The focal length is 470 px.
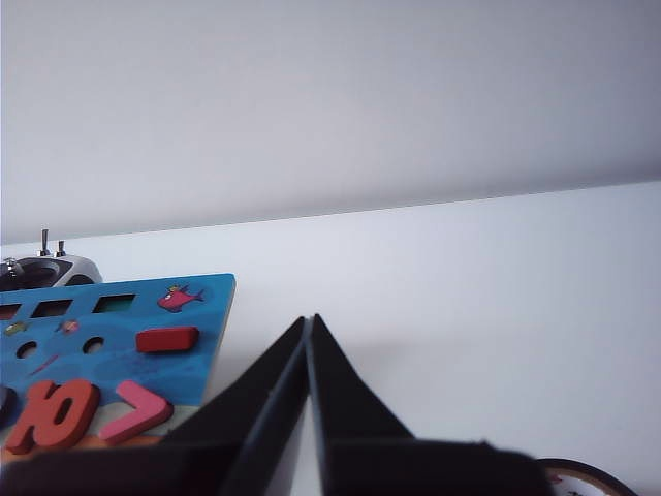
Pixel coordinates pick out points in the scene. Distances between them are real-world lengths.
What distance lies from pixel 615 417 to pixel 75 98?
643 mm

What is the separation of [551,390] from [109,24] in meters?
0.578

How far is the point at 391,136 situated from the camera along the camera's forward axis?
563 mm

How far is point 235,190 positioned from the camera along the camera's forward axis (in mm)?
619

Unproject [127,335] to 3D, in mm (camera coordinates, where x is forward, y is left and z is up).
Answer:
(294, 130, -55)

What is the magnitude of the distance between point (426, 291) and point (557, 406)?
5.71 inches

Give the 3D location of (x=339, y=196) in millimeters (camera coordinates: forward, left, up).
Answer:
(606, -4, 64)

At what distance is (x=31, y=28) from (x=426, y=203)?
1.700 feet

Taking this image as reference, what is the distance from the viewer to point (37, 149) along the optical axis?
627 mm

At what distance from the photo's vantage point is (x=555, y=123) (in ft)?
1.750

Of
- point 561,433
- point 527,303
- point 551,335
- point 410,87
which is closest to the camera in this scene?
point 561,433

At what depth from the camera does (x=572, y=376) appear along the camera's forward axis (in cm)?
28.2

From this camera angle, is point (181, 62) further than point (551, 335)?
Yes

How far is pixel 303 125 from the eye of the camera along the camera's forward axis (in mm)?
568

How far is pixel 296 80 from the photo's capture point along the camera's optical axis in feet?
1.788

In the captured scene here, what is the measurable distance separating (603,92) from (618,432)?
404 millimetres

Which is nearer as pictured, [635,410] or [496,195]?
[635,410]

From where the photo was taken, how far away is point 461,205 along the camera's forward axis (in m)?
0.556

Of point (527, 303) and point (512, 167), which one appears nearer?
point (527, 303)

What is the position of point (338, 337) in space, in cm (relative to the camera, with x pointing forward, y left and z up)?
(34.7, -0.1, -6.7)

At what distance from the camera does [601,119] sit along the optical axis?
20.70 inches

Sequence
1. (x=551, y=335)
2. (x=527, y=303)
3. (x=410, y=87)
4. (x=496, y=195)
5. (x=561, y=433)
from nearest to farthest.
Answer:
(x=561, y=433), (x=551, y=335), (x=527, y=303), (x=410, y=87), (x=496, y=195)

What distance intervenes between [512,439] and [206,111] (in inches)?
19.35
